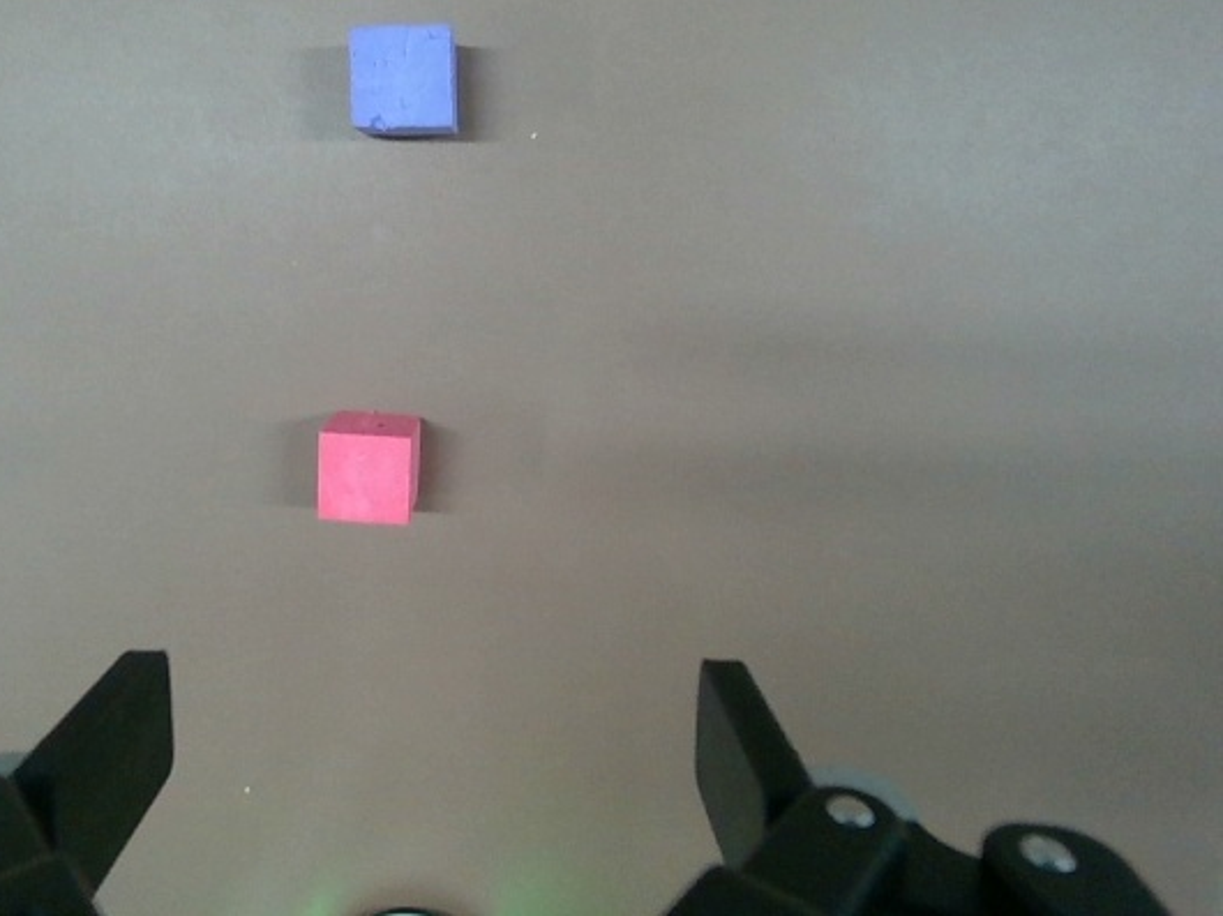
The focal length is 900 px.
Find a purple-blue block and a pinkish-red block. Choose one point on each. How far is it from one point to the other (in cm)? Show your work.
Purple-blue block: at (404, 72), depth: about 53.1 cm
Pinkish-red block: at (370, 448), depth: about 57.2 cm
Gap in the image plane: about 22.9 cm
Depth gap = 57.2 - 53.1 = 4.1 cm
Total distance = sqrt(gap in the image plane^2 + depth gap^2) = sqrt(22.9^2 + 4.1^2) = 23.3 cm
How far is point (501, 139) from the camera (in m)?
0.596
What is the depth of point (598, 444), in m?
0.632
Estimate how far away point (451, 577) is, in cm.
65.1
